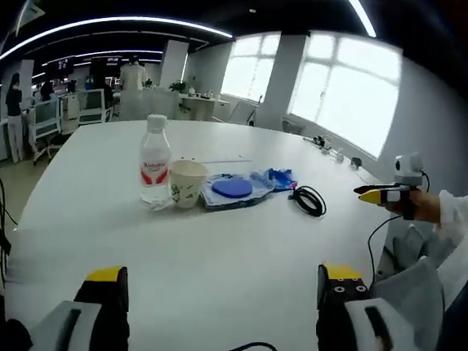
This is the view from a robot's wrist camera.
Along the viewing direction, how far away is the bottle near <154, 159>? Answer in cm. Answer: 25.3 cm
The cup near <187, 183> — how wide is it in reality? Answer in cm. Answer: 6.2 cm
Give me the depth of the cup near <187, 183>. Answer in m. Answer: 0.301 m
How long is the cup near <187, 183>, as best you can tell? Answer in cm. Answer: 9.5 cm
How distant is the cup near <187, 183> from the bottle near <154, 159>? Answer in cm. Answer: 7.4 cm
